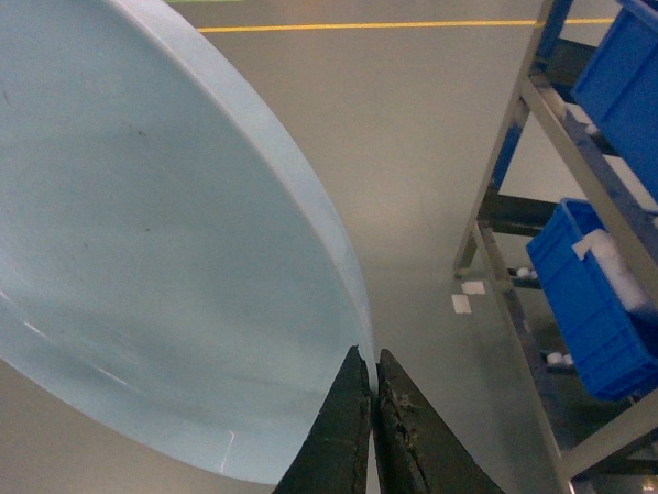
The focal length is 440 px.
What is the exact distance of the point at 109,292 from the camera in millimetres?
152

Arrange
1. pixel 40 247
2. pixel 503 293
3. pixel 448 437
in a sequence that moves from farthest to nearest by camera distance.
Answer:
pixel 503 293, pixel 40 247, pixel 448 437

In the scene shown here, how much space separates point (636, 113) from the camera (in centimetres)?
69.0

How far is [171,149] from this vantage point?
0.09 metres

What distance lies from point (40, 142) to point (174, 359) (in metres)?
0.09

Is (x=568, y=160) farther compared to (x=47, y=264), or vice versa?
(x=568, y=160)

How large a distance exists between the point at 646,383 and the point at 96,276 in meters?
0.97

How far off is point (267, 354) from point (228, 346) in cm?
1.8

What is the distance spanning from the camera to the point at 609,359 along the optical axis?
0.83m

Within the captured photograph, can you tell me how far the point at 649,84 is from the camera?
66.6 centimetres

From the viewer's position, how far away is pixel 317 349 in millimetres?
112

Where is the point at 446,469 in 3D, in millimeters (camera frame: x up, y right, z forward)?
(-33, 17, 64)

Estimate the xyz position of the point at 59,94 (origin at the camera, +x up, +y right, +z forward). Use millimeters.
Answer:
(32, -56, 92)

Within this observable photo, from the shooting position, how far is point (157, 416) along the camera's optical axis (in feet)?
0.57

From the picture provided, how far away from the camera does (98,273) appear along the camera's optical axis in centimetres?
14.7

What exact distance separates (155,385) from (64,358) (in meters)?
0.04

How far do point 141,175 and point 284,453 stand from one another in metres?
0.10

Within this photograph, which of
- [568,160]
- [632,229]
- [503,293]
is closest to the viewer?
[632,229]

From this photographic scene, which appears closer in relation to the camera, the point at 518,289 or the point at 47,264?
the point at 47,264

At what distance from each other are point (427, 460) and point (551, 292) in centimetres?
107.4

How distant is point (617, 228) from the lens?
0.64 metres

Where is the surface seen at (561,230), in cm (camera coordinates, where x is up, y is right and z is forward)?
(3.7, 52.6, 100.0)
